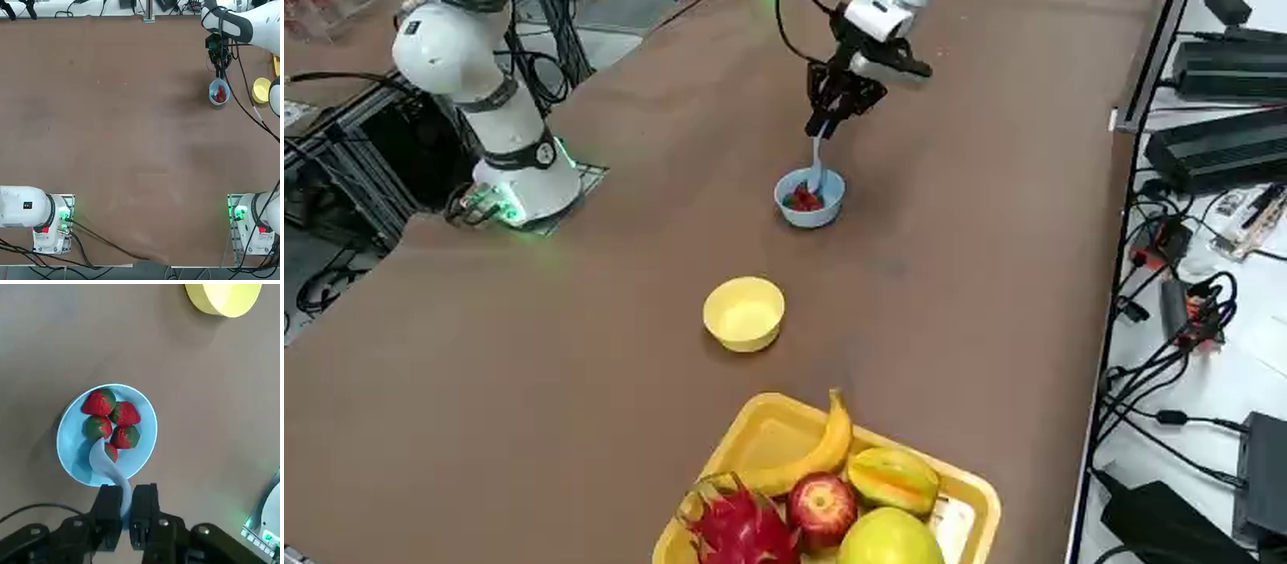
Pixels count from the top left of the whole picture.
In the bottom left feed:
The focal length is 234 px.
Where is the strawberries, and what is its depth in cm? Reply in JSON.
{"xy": [113, 420], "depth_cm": 27.6}
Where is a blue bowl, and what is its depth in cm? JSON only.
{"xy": [72, 450], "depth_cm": 27.1}
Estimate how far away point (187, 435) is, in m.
0.382
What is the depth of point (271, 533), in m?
0.538
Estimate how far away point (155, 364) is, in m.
0.322
